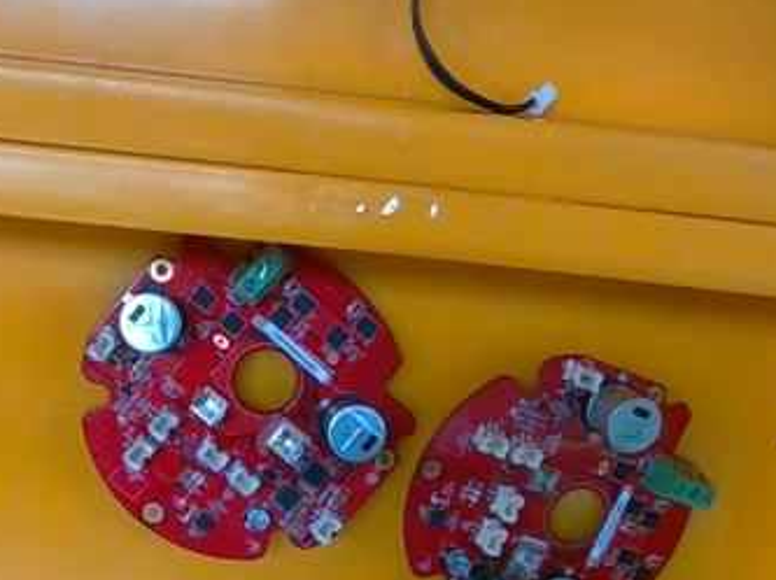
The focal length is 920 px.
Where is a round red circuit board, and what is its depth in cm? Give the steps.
Location: (175, 439)
Endpoints: (121, 299), (365, 501)
Span in the image = sqrt((365 - 121)**2 + (501 - 299)**2) = 317 px
Physical span ~ 9.1 cm
Depth = focal length * physical span / span in the image = 920 * 9.1 / 317 = 26.4 cm
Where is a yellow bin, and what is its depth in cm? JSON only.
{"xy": [31, 3], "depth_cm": 24.1}
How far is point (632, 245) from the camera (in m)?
0.198
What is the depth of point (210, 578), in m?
0.287
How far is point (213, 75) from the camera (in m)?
0.247
